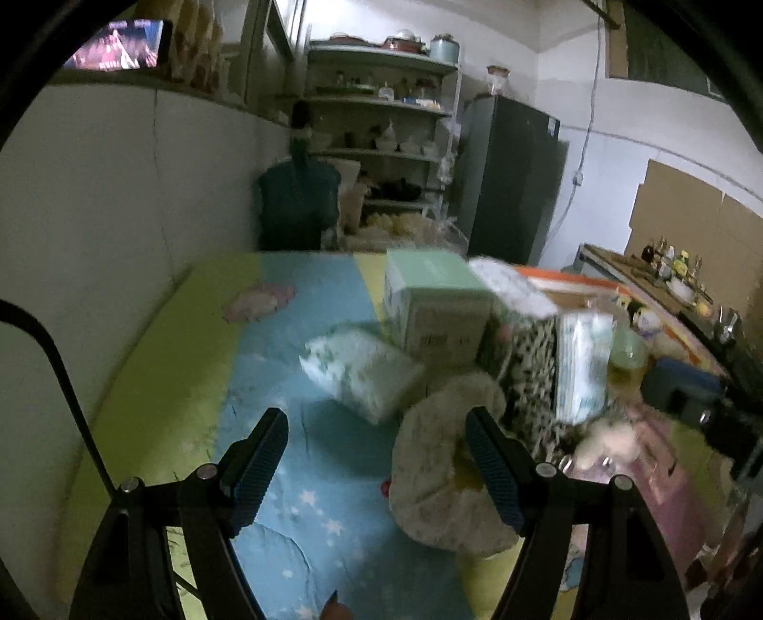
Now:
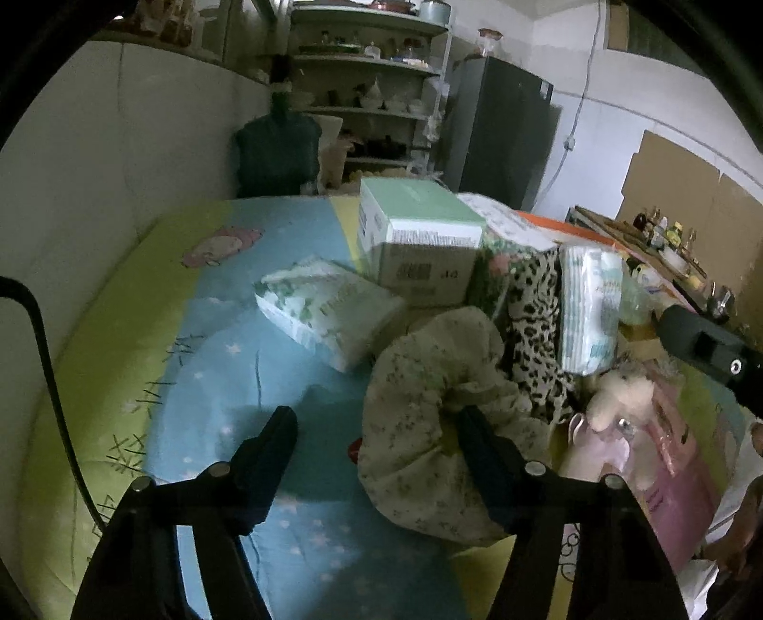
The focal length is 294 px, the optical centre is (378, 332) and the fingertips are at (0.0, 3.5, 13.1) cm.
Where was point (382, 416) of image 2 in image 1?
[407, 461]
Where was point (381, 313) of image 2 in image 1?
[407, 378]
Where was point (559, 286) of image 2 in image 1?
[555, 348]
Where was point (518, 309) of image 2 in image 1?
[518, 372]
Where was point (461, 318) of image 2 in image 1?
[471, 382]
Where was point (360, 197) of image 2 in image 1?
[386, 267]
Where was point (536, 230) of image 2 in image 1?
[539, 294]
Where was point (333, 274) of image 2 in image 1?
[366, 343]
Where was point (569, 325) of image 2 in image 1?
[562, 383]
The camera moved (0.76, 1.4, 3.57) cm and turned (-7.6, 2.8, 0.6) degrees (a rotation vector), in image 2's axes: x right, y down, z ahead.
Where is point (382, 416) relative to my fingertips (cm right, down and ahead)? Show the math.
Match in image 1: (407, 461)
Lens distortion: too large to triangulate
Estimated depth ≈ 11.5 cm
Right of the camera = (x − centre x) × depth ÷ focal length = (382 − 378) × 11.5 ÷ 294 = 0.2 cm
Down from the camera = (y − centre y) × depth ÷ focal length = (416 − 332) × 11.5 ÷ 294 = 3.3 cm
Offset = (right, down, depth) − fingertips = (0.2, 3.3, 11.5) − (0.0, 3.5, 13.1) = (0.2, -0.2, -1.6) cm
If I closed now, would that point be between the fingertips? yes
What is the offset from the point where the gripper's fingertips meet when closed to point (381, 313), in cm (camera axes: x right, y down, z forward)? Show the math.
Match in image 1: (407, 378)
Lens distortion: small
Without the rotation = (407, 378) rotated by (7.6, -2.8, -0.6) degrees = (393, 338)
Shift in y = 338 − 313 = 25 px
Pixels from centre = 338 − 332 = 6 px
Depth = (focal length × move down − pixels from centre × move ahead) ÷ shift = (294 × 1.4 − 6 × 3.57) ÷ 25 = (411.6 − 21.42) ÷ 25 = 390.18 ÷ 25 = 15.6 cm
Right of the camera = (x − centre x) × depth ÷ focal length = (381 − 378) × 15.6 ÷ 294 = 0.2 cm
Down from the camera = (y − centre y) × depth ÷ focal length = (313 − 332) × 15.6 ÷ 294 = -1.0 cm
Offset = (right, down, depth) − fingertips = (0.2, -1.0, 15.6) − (0.0, 3.5, 13.1) = (0.2, -4.5, 2.5) cm
If I closed now, would that point be between the fingertips? no
